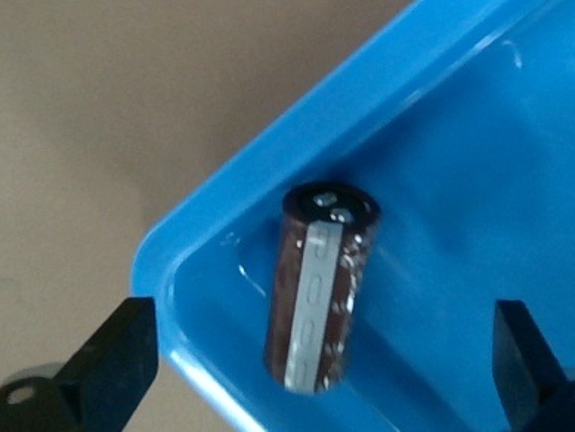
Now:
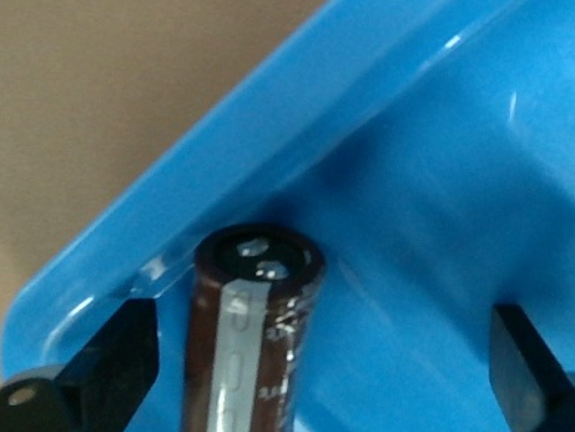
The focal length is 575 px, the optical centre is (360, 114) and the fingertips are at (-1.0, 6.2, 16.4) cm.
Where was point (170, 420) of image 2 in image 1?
[257, 334]
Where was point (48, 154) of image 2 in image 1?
[154, 127]
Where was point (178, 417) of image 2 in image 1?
[265, 329]
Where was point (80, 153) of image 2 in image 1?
[181, 127]
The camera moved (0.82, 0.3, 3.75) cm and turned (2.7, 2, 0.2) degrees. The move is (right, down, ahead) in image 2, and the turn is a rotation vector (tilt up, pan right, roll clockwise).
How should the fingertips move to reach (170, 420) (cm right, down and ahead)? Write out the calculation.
Same point in image 1: (257, 334)
Lens distortion: small
Without the rotation = (257, 334) rotated by (-2.7, -2, -0.2) degrees = (235, 368)
Disparity in x = 235 - 170 = 65 px
Pixels from centre = 235 - 360 = -125 px
Depth = (focal length * move right - pixels from centre * move ahead) / disparity = (575 * 0.82 - (-125) * 3.75) / 65 = (471.5 - (-468.75)) / 65 = 940.25 / 65 = 14.5 cm
Right of the camera = (x - centre x) * depth / focal length = (170 - 360) * 14.5 / 575 = -4.8 cm
Down from the camera = (y - centre y) * depth / focal length = (420 - 114) * 14.5 / 575 = 7.7 cm
From the fingertips = (right, down, depth) - fingertips = (-4.8, 7.7, 14.5) - (-1.0, 6.2, 16.4) = (-3.8, 1.5, -1.9) cm
If I closed now, would that point be between the fingertips? maybe
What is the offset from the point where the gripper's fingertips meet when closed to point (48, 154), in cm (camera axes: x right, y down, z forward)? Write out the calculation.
Same point in image 1: (154, 127)
Lens distortion: small
Without the rotation = (154, 127) rotated by (-2.7, -2, -0.2) degrees = (131, 155)
Disparity in x = 131 - 48 = 83 px
Pixels from centre = 131 - 360 = -229 px
Depth = (focal length * move right - pixels from centre * move ahead) / disparity = (575 * 0.82 - (-229) * 3.75) / 83 = (471.5 - (-858.75)) / 83 = 1330.25 / 83 = 16.0 cm
Right of the camera = (x - centre x) * depth / focal length = (48 - 360) * 16.0 / 575 = -8.7 cm
Down from the camera = (y - centre y) * depth / focal length = (154 - 114) * 16.0 / 575 = 1.1 cm
From the fingertips = (right, down, depth) - fingertips = (-8.7, 1.1, 16.0) - (-1.0, 6.2, 16.4) = (-7.7, -5.1, -0.4) cm
If I closed now, would that point be between the fingertips? no
